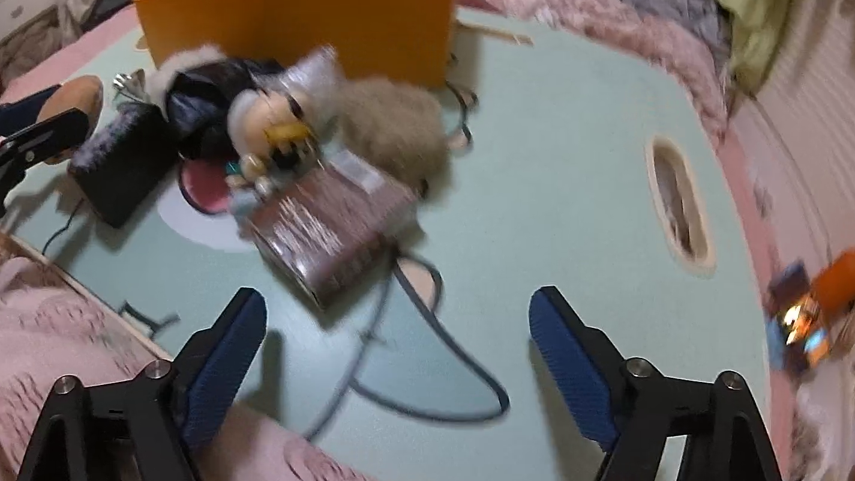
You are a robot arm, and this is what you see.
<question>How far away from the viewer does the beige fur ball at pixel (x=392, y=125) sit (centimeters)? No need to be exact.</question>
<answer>15cm</answer>
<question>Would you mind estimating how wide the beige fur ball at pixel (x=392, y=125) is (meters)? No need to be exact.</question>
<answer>0.06m</answer>
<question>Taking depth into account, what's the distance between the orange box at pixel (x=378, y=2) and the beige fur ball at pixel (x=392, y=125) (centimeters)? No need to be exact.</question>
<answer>8cm</answer>
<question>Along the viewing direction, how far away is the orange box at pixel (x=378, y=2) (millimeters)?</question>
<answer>187mm</answer>
